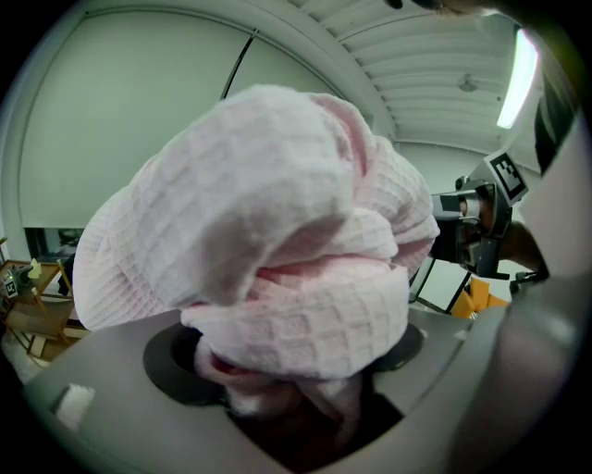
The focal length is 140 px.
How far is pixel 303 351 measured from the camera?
0.04 metres

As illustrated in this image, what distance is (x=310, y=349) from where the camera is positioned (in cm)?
4.3
